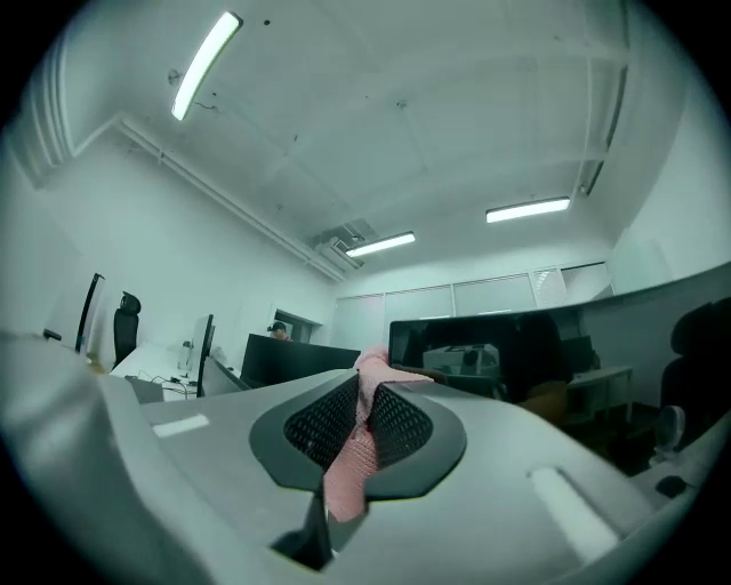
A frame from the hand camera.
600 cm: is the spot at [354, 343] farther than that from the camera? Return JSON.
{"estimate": false}
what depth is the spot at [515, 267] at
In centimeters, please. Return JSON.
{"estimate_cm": 205.8}
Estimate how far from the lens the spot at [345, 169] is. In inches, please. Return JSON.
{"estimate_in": 86.9}
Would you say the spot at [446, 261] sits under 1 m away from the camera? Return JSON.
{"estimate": false}
